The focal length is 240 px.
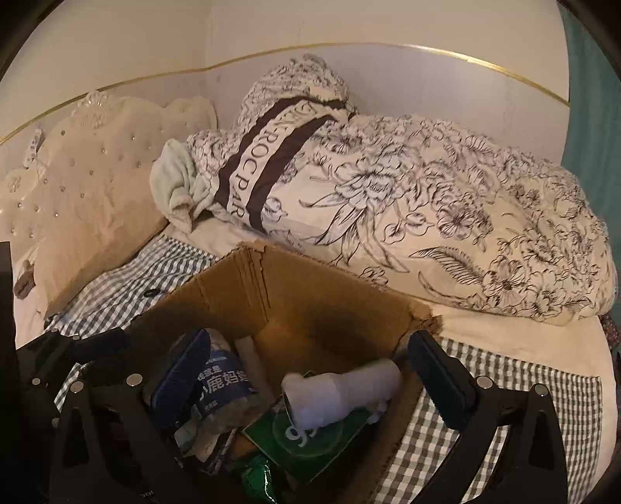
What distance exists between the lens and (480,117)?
0.686 meters

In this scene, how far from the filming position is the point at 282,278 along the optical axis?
280 mm

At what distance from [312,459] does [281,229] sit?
0.348m

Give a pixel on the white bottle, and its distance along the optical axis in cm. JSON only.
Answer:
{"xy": [342, 392], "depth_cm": 15.5}

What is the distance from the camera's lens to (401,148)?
0.406 m

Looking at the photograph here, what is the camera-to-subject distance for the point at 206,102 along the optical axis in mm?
1267

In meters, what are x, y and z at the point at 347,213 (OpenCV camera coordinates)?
(0.058, -0.061, 0.372)

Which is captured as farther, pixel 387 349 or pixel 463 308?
pixel 463 308

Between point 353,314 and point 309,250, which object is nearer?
point 353,314

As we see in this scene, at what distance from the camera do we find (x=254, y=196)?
42.0 cm

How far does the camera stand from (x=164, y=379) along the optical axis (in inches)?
2.61

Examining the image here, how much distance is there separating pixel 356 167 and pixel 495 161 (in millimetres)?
378

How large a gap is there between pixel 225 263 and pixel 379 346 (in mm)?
192

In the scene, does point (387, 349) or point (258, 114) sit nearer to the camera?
point (387, 349)

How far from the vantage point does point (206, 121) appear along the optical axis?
130.6 cm

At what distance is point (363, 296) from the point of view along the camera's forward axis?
220 millimetres

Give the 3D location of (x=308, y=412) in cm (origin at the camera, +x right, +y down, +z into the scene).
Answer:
(-0.1, 11.2, 14.2)

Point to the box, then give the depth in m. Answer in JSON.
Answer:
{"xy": [310, 294], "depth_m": 0.265}

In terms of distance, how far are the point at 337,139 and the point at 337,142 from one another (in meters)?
0.011
